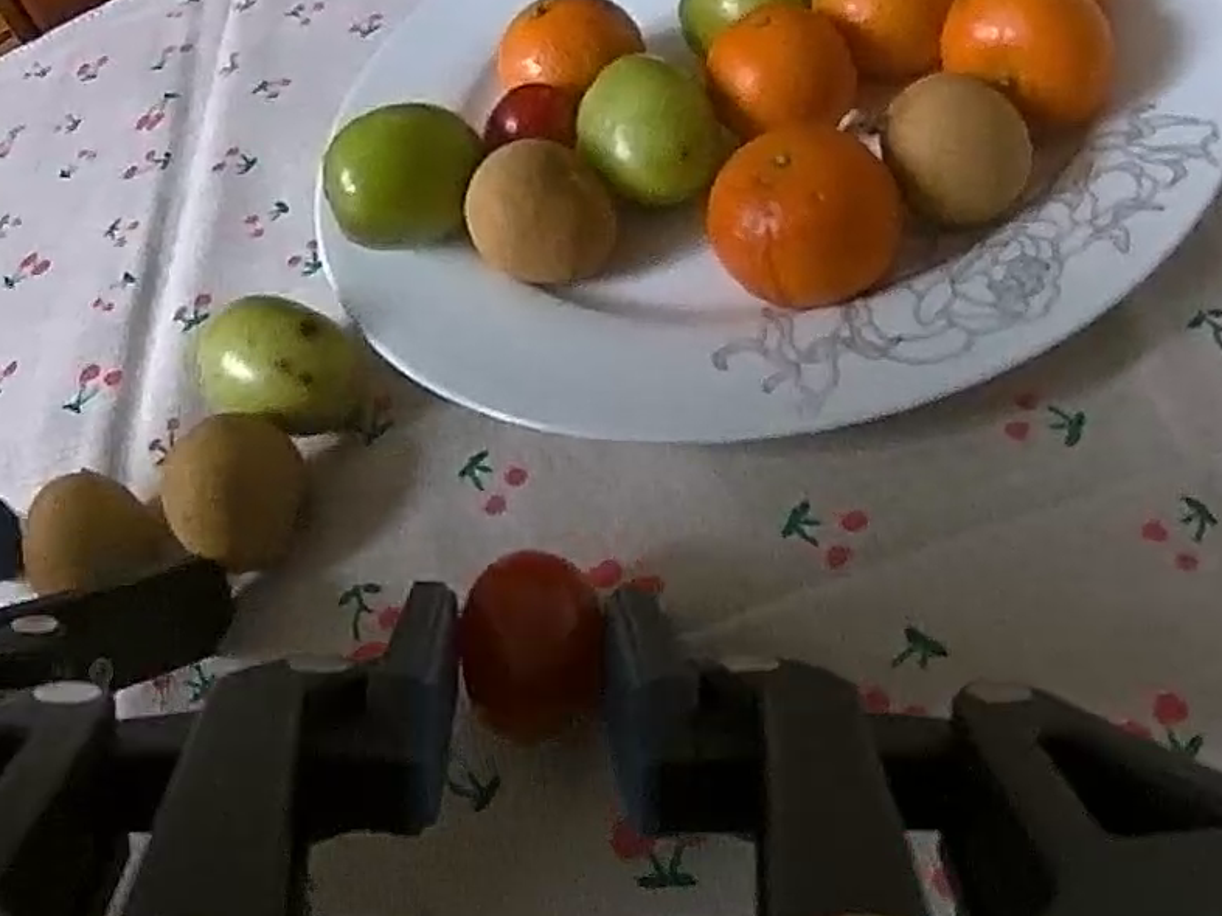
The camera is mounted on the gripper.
The distance from the camera to the white plate at [1159, 227] is 16.9 cm.
The distance from the camera to the small red fruit at [533, 645] is 13.3 cm.
The distance from the camera to the green fruit at [277, 362] is 21.4 cm.
The width across the green fruit at [277, 362] works out to 2.3 cm.
Measured point to point, the white plate at [1159, 227] and the green fruit at [277, 362] are 15.8 cm apart.
